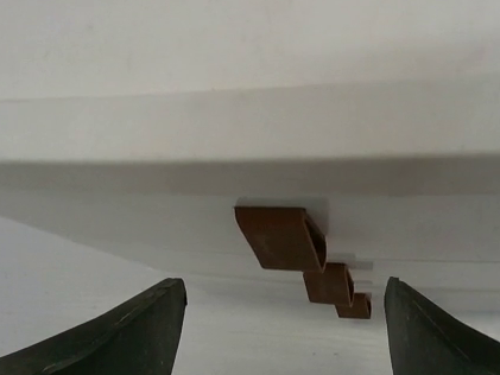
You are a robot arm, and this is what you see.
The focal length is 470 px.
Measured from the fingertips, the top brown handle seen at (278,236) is 25 mm away.
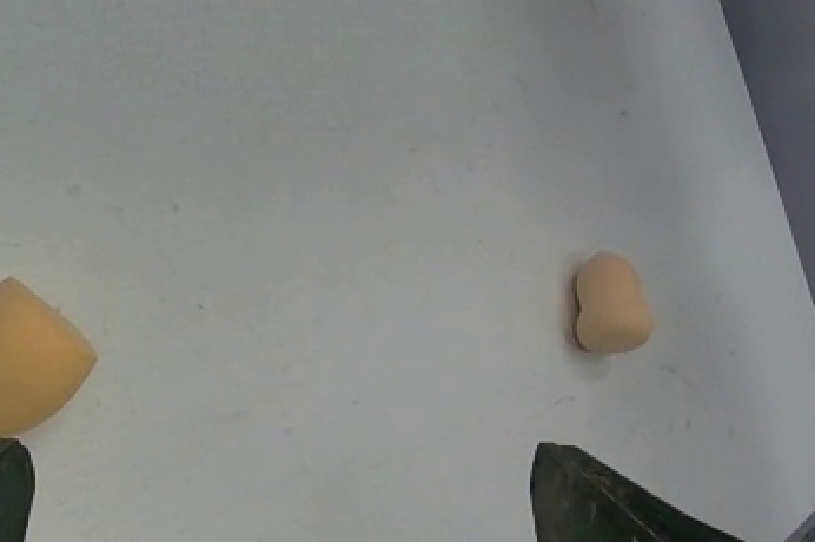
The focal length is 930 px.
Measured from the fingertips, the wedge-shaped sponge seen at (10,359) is 141 mm away.
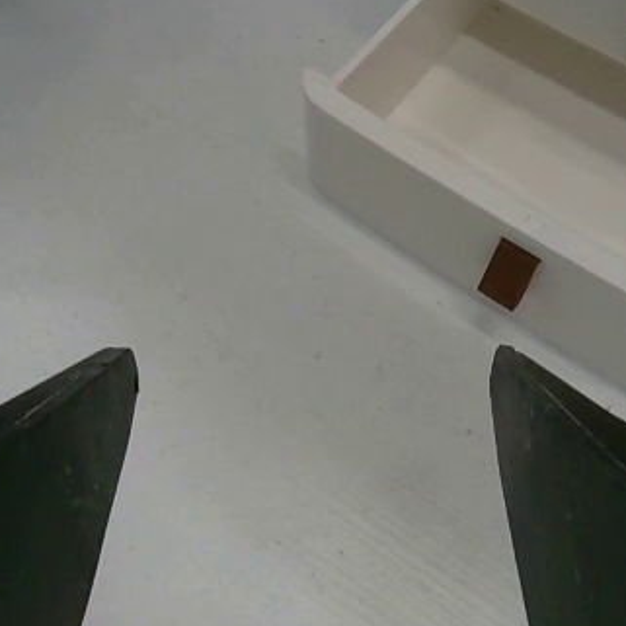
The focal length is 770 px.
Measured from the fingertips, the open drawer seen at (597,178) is 322 mm away.
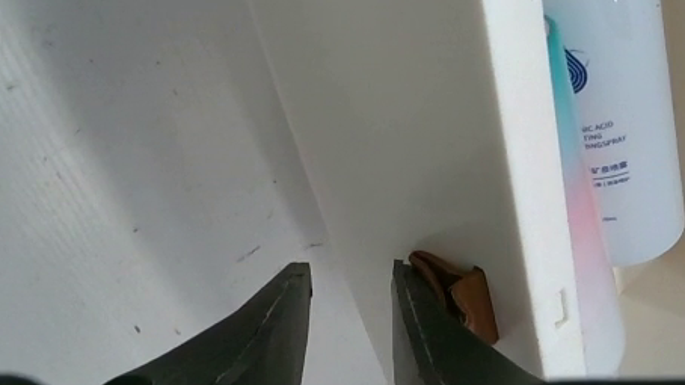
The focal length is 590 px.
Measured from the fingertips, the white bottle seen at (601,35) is 116 mm away.
